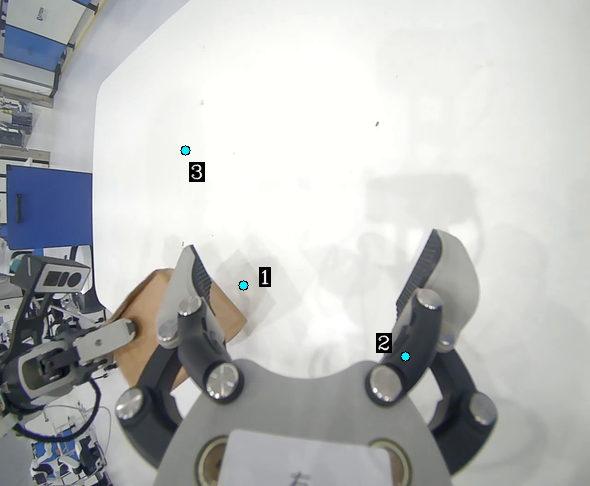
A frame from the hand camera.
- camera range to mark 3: 12.9 in
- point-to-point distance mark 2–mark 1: 9.0 in
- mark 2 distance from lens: 2.5 in
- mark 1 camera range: 10.5 in
